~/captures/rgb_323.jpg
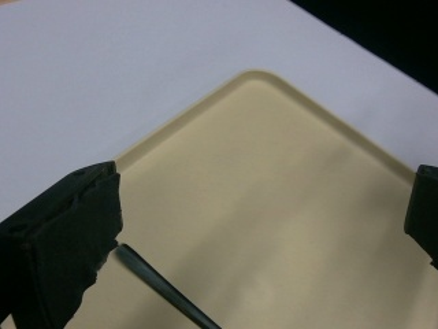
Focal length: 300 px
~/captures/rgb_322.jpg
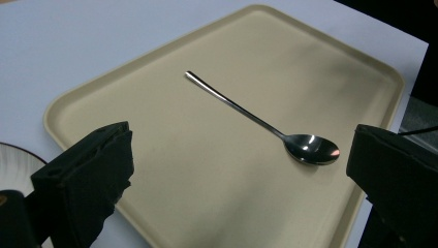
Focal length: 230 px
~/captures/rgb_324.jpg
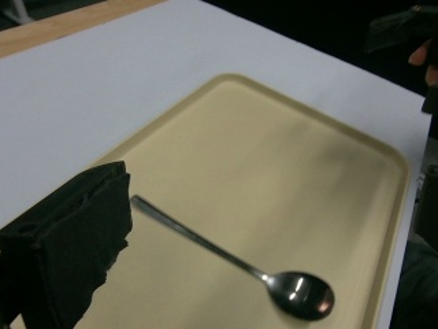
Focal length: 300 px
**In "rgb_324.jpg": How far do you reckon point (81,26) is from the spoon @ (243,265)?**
Approximately 46.5 centimetres

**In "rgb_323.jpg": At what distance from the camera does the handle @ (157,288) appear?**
Approximately 18.8 centimetres

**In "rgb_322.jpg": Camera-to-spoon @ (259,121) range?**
Approximately 23.9 centimetres

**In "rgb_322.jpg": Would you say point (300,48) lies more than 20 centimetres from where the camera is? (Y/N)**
Y

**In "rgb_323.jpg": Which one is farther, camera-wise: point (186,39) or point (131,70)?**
Point (186,39)

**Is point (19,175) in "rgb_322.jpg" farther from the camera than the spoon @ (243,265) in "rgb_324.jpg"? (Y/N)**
N

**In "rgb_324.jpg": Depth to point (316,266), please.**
Approximately 24.5 centimetres

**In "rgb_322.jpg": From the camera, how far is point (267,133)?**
Approximately 23.3 centimetres

